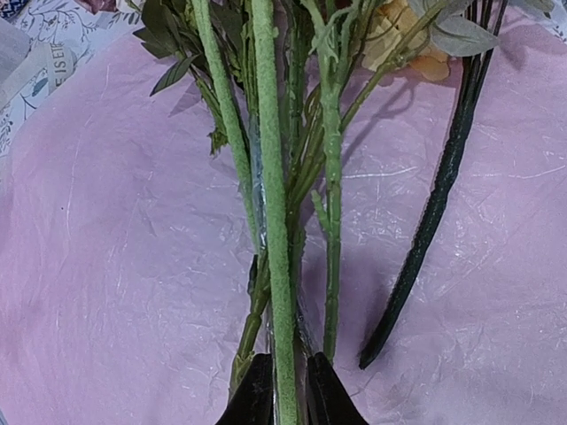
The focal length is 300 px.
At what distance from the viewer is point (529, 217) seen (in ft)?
0.364

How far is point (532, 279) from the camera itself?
107mm

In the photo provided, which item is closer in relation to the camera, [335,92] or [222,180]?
[335,92]

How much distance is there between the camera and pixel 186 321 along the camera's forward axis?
137 mm

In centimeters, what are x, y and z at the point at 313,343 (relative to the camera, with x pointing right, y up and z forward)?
(1.3, -5.9, 12.6)

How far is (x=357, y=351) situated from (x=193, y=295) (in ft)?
0.267

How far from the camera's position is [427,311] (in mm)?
118

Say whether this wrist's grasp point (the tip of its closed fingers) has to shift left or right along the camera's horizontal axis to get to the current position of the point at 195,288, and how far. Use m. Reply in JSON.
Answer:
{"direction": "left", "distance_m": 0.044}

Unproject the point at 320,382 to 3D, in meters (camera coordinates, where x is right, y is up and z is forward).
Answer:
(0.009, -0.044, 0.069)

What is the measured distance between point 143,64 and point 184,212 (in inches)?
4.35

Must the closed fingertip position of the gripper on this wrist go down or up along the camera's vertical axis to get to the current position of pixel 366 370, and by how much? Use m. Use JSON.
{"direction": "down", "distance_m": 0.020}

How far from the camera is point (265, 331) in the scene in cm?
12.3

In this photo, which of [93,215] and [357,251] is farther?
[93,215]

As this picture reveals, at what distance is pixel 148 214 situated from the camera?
148 millimetres

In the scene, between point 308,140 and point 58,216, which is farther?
point 58,216

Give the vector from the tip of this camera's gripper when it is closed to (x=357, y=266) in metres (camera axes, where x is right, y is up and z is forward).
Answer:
(0.030, 0.028, 0.034)

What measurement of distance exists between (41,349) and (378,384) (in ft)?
0.770

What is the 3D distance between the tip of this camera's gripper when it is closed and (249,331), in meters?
0.026

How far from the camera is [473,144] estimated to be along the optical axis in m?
0.122

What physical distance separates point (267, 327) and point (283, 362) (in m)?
0.038

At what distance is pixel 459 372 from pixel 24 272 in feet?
0.966

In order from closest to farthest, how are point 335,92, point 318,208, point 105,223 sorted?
1. point 335,92
2. point 318,208
3. point 105,223

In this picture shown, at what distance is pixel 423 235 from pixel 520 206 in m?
0.056

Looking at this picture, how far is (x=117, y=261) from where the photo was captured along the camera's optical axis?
150mm

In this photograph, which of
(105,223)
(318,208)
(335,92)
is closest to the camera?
(335,92)

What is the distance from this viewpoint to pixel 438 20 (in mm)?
97

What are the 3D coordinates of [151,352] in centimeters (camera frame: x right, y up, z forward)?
(-7.1, -7.6, 13.9)
